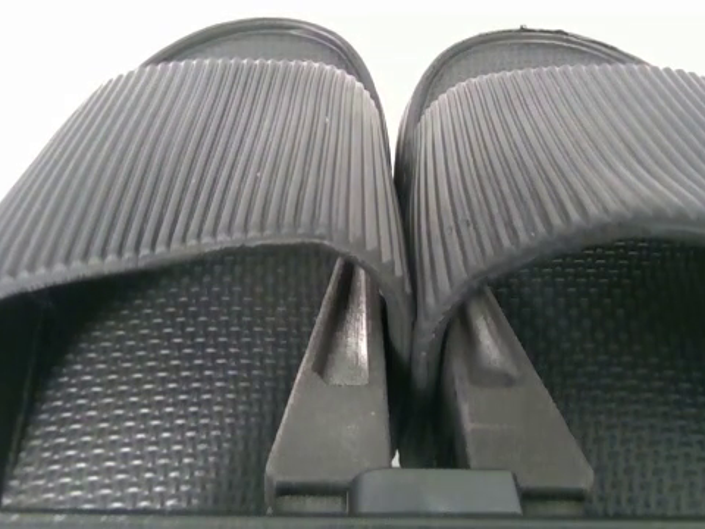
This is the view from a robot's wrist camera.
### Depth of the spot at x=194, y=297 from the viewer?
Roughly 132 mm.

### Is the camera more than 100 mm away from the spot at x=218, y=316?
yes

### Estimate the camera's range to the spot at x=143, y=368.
Estimated at 124 mm.

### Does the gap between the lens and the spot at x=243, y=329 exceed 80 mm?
yes

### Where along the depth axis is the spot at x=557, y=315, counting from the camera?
Looks like 118 mm.

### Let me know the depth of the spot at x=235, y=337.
Maybe 127 mm.

